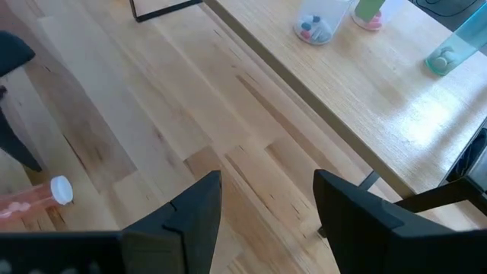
(1) Is the pink bottle at (49, 194) still farther away than 7 inches along the line the tool tip is pointing? (yes/no)
Solution: No.
(2) What's the left-right separation from the fingertips to the pink bottle at (49, 194)? No need to be exact.
Solution: 8 inches to the left.
(3) Before grasping, in my camera's picture, do I need to go up or down to point straight at the pink bottle at (49, 194)?
Solution: Down.
